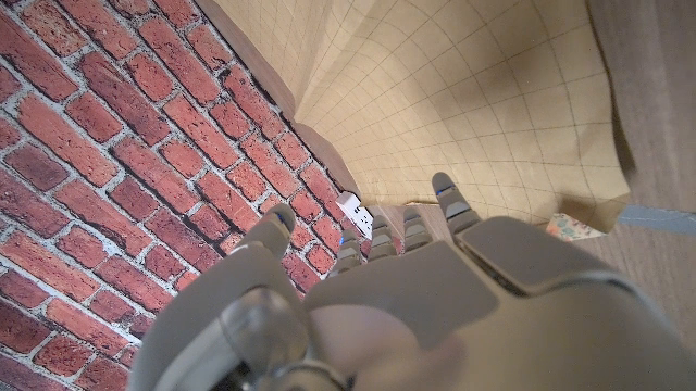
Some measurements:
(1) How far do you reckon the paper at (491,98) is from the surface at (558,29)? (Unit: cm) Leave out the unit.
Solution: 5.6
(2) Give me the depth of the paper at (491,98). (Unit: cm) Leave out the unit.
Solution: 18.2
(3) Which is closer: the surface at (114,26), the surface at (451,139)?
Solution: surface at (451,139)
(4) Okay, the surface at (526,89) versus the surface at (129,198): which one's closer to the camera?
Solution: surface at (526,89)
(5) For this image, is the camera closer to the surface at (235,191) or not, when compared with the surface at (558,29)? Write 1 for yes and 0 for no.
Solution: 0
(6) What's the camera's distance to the surface at (575,125)? (Unit: cm) Leave out the unit.
Solution: 14.8
